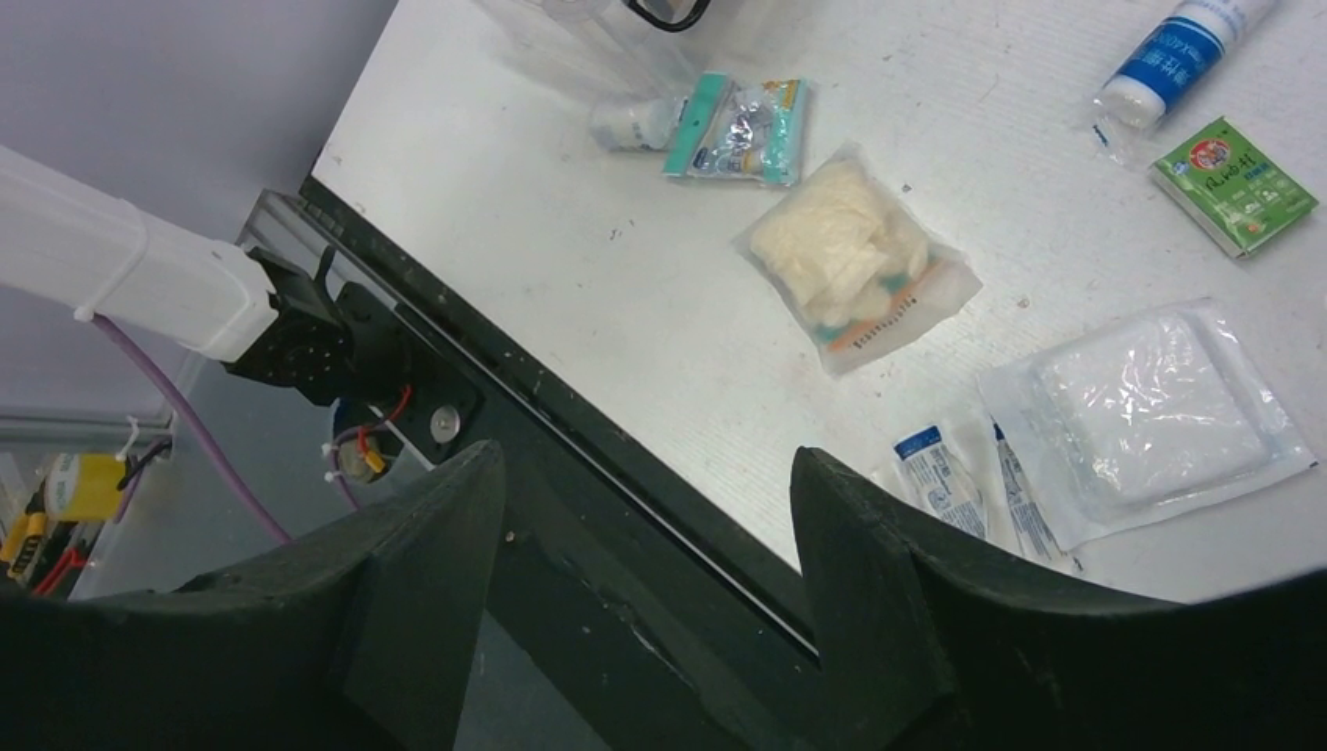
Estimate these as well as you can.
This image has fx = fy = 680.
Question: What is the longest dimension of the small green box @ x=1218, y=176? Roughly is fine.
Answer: It measures roughly 2 in.

